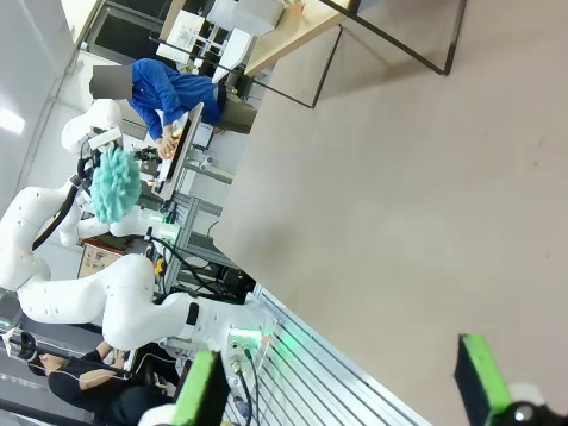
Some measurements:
Estimate how far from the lens the spot at <49, 31> is. Answer in centimeters.
About 370.8 cm
I'd like the distance from the camera to the spot at <335, 240>. Answer in centimeters.
About 62.4 cm
Compared with the spot at <400, 144>, is the spot at <492, 424> farther from the camera? (yes/no)
No
What depth does the camera see the spot at <107, 212> at, in centimeters?
About 68.9 cm
How far into the scene is the spot at <437, 68>, counting from the camera, in centimeters?
About 49.7 cm
need distance the spot at <549, 210> to the spot at <437, 68>
Answer in centimeters.
About 24.9 cm
What distance is the spot at <549, 210> from the camera at, in centimeters?
About 32.4 cm
